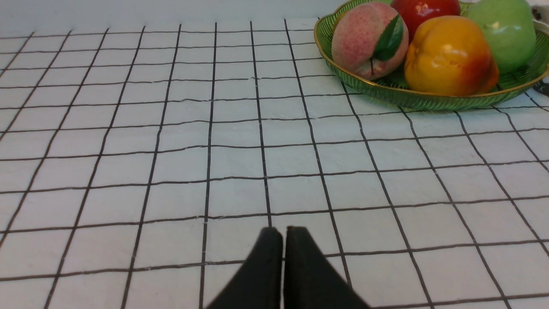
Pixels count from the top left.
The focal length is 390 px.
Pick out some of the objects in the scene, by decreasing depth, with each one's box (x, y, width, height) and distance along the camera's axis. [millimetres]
pink peach: [332, 2, 77, 78], 373 mm
green fruit: [462, 0, 74, 74], 368 mm
green basket: [314, 0, 235, 110], 358 mm
orange yellow fruit: [404, 15, 95, 81], 341 mm

